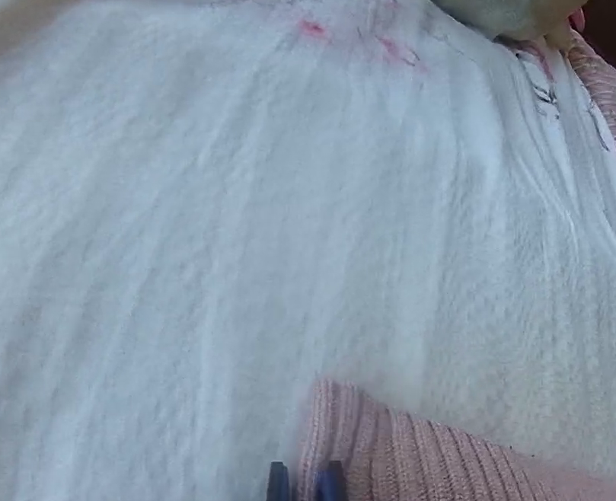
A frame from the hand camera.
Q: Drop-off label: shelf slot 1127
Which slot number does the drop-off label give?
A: The label gives shelf slot 1127.
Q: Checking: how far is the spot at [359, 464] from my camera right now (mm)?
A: 134mm.
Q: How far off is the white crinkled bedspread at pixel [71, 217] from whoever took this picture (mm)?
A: 127mm.
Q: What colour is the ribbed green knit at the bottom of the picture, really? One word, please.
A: Pink
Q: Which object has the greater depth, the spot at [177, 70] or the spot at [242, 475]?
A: The spot at [177, 70].
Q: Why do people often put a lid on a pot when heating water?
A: A lid keeps heat in, so the water boils faster and uses less energy.
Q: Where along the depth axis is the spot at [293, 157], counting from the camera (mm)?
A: 191mm.
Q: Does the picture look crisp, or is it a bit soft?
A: It looks a bit soft, with fine details slightly blurred.
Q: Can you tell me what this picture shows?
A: A wrinkled white cloth with some pink marks fills most of the view, with a piece of ribbed pink knitted fabric at the bottom and a partly visible pale greenish object at the top right.
